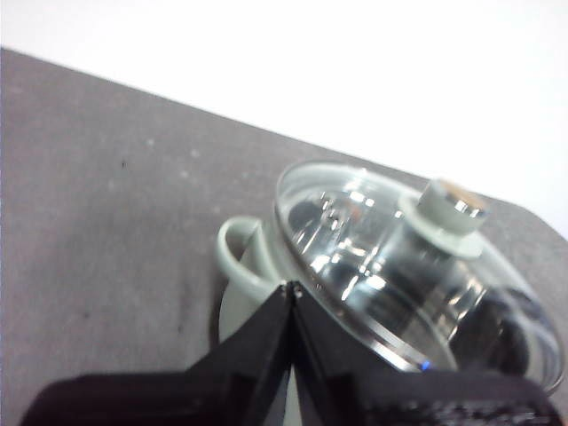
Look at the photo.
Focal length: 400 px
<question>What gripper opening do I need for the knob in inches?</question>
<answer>1.7 inches.</answer>
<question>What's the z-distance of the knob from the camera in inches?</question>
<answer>10.7 inches.</answer>
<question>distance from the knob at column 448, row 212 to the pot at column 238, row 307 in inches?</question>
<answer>6.4 inches.</answer>
